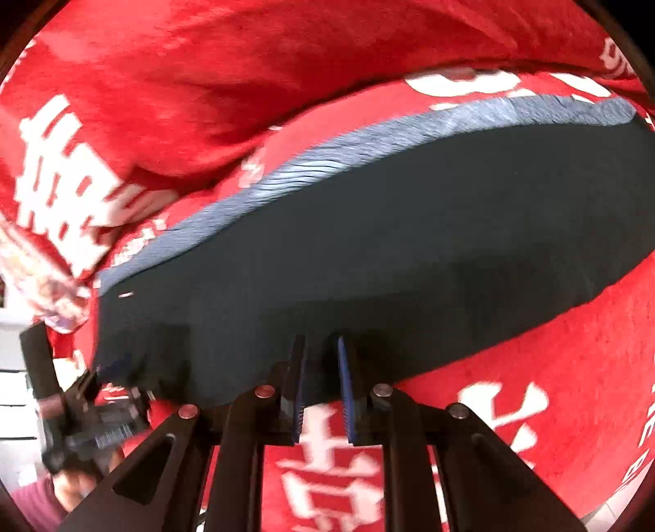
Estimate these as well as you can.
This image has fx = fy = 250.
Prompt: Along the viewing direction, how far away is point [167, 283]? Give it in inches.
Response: Roughly 10.1 inches.

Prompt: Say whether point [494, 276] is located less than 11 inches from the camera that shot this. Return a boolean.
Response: true

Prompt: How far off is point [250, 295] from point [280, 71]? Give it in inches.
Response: My estimate is 7.7 inches.

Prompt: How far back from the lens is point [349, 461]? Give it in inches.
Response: Looks like 5.7 inches.

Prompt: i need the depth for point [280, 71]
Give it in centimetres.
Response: Its depth is about 16.0 centimetres.

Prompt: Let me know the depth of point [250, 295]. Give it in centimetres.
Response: Estimated at 19.5 centimetres.

